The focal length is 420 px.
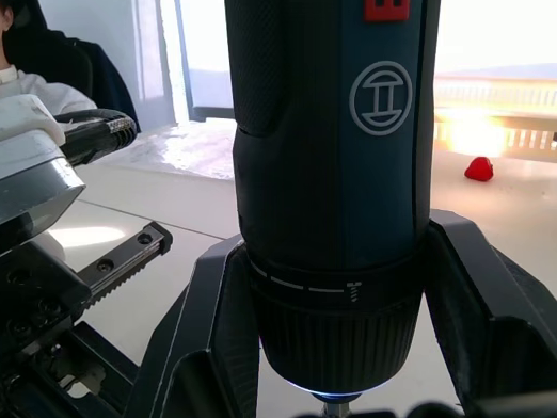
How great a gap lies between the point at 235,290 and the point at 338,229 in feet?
0.078

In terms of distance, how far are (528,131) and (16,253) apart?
464 mm

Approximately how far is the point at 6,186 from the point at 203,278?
4.6 cm

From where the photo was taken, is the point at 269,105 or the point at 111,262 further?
the point at 111,262

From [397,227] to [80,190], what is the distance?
0.071 metres

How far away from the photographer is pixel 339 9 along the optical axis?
0.201 ft

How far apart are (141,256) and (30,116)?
3.03 inches

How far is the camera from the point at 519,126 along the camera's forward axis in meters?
0.415

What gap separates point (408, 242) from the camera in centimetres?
7.7

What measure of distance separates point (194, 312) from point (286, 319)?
0.023 meters

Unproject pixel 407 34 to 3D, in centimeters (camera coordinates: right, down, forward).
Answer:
(2.1, -2.8, 6.4)

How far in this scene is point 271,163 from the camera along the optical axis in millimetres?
72

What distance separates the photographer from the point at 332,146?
0.067 meters

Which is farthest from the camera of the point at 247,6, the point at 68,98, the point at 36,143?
the point at 68,98

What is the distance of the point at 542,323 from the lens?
5.9 centimetres

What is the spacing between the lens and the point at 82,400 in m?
0.115

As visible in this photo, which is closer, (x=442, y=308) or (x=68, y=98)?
(x=442, y=308)

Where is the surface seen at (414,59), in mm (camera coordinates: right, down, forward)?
(23, -25, 66)

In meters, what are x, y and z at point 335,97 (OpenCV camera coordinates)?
(0.009, -0.018, 0.065)

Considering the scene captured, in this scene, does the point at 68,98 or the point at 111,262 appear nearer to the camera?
the point at 111,262

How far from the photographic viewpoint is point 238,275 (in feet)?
0.272

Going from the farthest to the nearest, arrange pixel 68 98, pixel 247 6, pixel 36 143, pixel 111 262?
pixel 68 98 → pixel 111 262 → pixel 36 143 → pixel 247 6

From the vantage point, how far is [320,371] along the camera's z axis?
8.9cm
